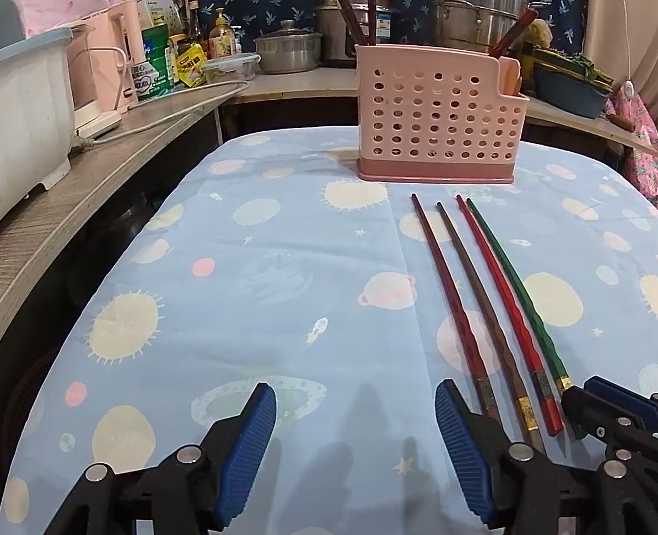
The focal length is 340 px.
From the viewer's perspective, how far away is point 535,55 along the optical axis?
2.164ft

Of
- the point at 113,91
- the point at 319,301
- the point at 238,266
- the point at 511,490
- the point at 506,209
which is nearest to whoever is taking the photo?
the point at 511,490

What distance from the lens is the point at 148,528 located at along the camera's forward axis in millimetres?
111

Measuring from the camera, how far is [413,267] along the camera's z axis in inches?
9.51

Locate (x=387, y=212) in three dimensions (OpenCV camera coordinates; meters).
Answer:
(0.052, -0.050, 0.299)

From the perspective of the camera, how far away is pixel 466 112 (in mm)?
297

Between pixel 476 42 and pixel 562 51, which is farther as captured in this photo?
pixel 562 51

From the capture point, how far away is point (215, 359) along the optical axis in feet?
0.623

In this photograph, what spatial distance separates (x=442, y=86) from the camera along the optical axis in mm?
281

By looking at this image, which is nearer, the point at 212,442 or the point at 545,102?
the point at 212,442

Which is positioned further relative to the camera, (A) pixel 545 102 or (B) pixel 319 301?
(A) pixel 545 102

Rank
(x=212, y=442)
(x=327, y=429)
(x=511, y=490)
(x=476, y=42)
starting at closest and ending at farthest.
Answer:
1. (x=511, y=490)
2. (x=212, y=442)
3. (x=327, y=429)
4. (x=476, y=42)

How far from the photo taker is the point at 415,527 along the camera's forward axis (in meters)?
0.113

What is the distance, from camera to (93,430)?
15.0cm

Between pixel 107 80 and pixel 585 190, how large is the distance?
0.819 metres

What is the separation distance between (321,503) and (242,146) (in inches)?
18.02

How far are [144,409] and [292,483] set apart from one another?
98 millimetres

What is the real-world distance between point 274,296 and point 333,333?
0.051 m

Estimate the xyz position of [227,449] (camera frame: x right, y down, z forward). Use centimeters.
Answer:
(-2.8, 4.7, 7.7)

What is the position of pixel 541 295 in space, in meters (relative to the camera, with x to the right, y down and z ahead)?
(0.155, 0.018, 0.211)

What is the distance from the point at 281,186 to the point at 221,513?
1.059ft

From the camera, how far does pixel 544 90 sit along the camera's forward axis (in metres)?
0.675

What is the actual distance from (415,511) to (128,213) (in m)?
0.550
